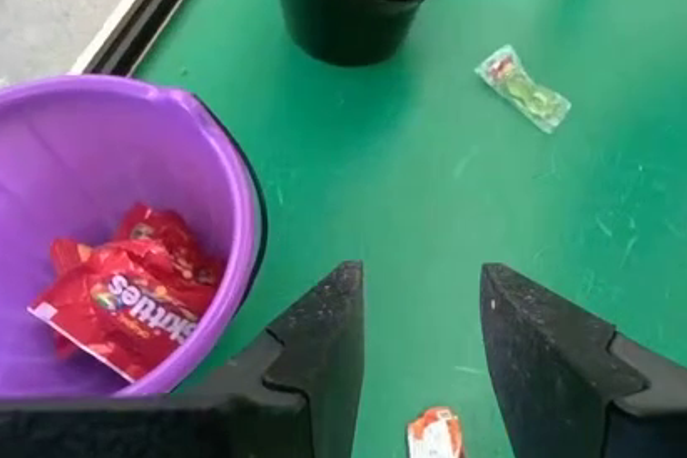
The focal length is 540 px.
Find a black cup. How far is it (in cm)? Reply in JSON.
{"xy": [346, 9], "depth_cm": 37.2}
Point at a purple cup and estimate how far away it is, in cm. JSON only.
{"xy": [30, 169], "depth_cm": 29.1}
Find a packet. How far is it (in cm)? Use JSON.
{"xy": [540, 102], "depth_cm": 45.2}
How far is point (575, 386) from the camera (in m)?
0.066
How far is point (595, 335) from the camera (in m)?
0.074
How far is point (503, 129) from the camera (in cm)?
43.8
